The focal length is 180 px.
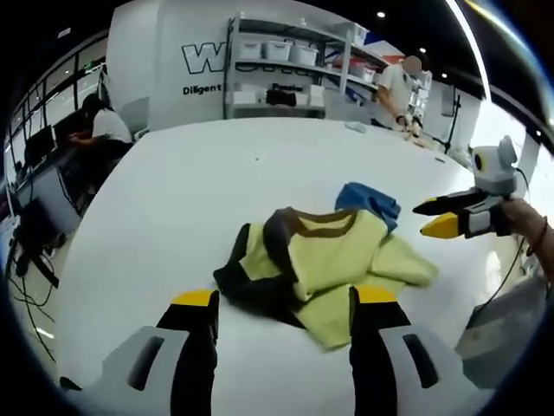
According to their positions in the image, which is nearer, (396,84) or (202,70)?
(396,84)

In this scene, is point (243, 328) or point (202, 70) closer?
point (243, 328)

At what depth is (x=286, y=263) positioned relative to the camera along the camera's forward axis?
192 mm

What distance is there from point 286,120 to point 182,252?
3.108 ft

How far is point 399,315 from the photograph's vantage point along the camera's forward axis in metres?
0.063

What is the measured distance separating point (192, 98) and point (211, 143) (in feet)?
6.732

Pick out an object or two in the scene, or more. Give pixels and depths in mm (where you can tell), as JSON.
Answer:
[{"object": "white table", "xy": [190, 182], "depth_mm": 373}, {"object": "crumpled garment", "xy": [325, 256], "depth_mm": 225}, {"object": "desk", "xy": [54, 192]}]

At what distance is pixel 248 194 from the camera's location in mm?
352

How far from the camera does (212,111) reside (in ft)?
7.059

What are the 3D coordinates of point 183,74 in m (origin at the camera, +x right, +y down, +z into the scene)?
(-1.263, -1.732, 1.668)

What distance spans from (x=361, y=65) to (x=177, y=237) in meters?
3.304

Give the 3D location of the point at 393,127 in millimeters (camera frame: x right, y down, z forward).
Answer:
(1031, -738, 1340)

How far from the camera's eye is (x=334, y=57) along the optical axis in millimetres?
2246

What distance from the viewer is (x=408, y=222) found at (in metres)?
0.328

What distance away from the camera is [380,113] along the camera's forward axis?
4.447ft

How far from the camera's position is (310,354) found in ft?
0.469

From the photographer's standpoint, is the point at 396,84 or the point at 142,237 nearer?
the point at 142,237

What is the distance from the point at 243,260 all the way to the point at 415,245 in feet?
1.001
